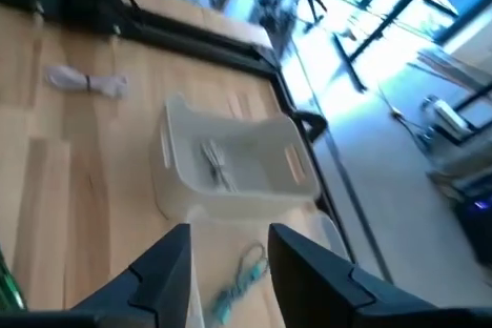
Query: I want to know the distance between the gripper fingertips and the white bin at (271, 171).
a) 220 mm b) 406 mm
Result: b) 406 mm
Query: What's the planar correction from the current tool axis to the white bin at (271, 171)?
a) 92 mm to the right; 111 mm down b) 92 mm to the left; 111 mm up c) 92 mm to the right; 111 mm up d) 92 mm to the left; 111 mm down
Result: a) 92 mm to the right; 111 mm down
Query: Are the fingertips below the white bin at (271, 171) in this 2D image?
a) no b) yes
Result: b) yes
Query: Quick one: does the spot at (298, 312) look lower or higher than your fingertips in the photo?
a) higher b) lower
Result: b) lower
